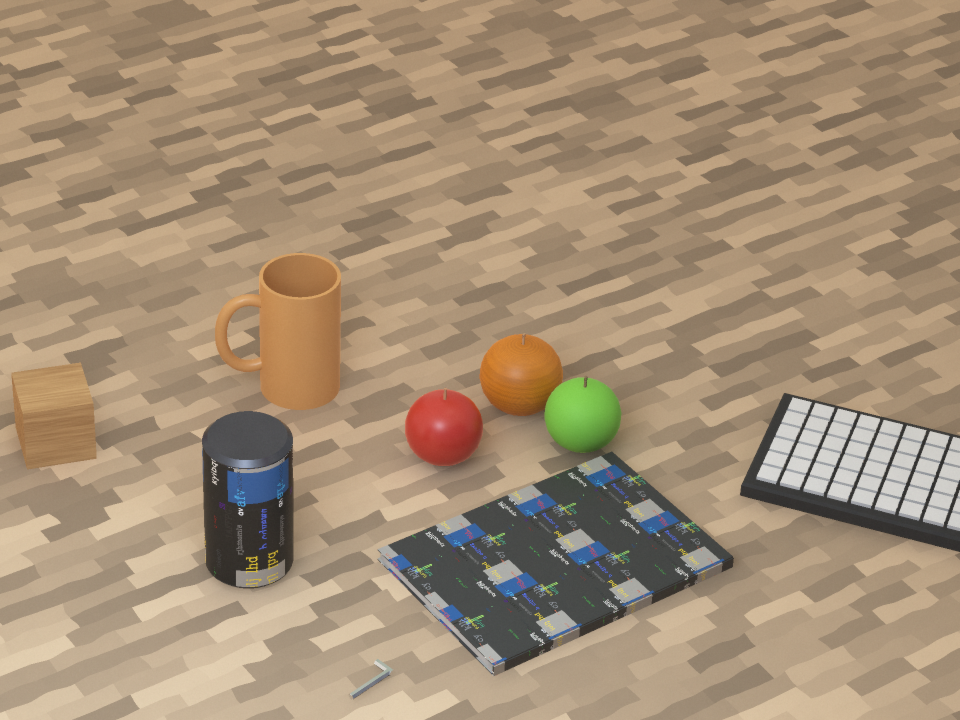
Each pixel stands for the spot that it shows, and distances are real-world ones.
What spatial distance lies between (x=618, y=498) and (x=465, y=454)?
0.125 metres

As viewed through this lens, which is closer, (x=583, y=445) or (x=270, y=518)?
(x=270, y=518)

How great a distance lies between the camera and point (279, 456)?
6.300 ft

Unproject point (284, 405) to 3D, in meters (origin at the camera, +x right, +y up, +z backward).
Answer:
(-0.158, -0.037, -2.161)

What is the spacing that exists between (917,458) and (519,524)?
331 millimetres

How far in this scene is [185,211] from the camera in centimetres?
238.9

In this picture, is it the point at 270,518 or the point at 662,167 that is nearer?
the point at 270,518

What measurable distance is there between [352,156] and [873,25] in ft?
1.943

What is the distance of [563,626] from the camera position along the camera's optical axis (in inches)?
76.70

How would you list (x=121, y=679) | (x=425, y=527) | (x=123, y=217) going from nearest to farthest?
(x=121, y=679) < (x=425, y=527) < (x=123, y=217)

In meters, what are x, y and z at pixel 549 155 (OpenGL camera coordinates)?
(0.065, 0.191, -2.490)

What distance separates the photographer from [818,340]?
226.8cm

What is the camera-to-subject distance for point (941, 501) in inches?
81.57

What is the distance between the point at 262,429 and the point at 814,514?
17.57 inches

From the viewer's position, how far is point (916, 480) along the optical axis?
2.092 m

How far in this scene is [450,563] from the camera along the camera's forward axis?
2000mm

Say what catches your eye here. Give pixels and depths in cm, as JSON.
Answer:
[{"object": "hex key", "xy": [373, 681], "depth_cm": 190.2}, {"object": "can", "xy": [248, 499], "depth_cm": 192.8}]

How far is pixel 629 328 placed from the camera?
2271 mm
